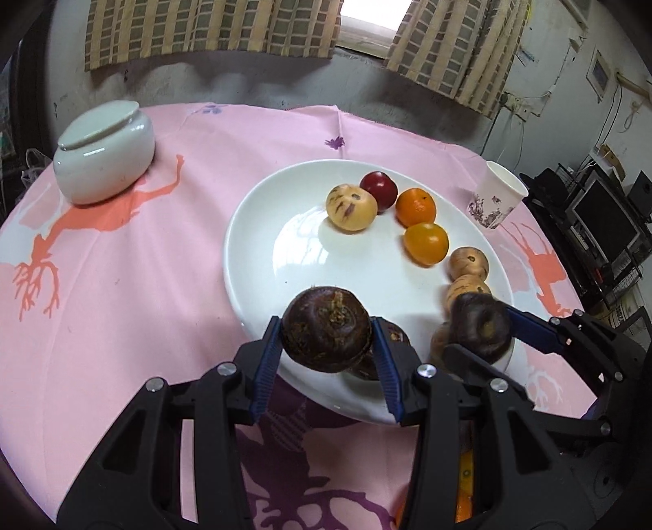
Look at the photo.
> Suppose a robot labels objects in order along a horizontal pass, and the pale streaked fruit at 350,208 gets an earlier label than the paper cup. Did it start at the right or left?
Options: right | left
left
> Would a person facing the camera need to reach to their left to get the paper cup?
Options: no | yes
yes
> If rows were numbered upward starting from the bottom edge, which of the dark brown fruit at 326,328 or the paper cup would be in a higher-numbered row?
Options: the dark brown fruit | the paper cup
the paper cup
